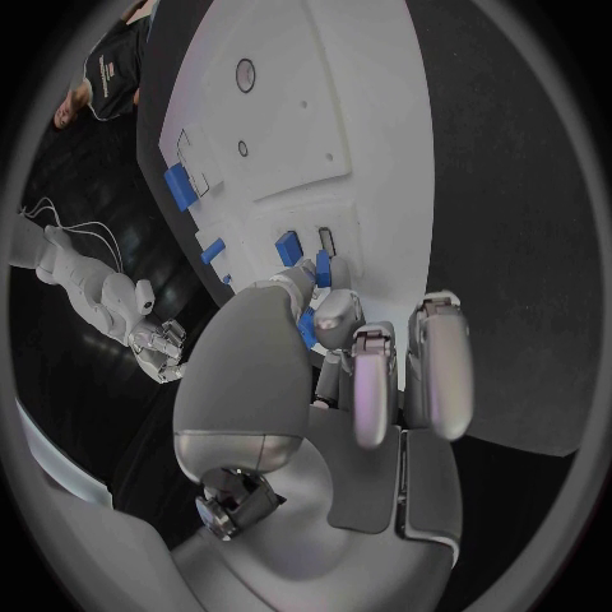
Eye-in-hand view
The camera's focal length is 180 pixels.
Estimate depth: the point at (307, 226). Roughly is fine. 13 cm.
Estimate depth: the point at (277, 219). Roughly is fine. 15 cm.
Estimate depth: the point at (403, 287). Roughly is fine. 13 cm.
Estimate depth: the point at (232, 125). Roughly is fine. 11 cm.
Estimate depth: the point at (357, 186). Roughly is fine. 10 cm.
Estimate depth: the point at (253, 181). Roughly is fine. 14 cm.
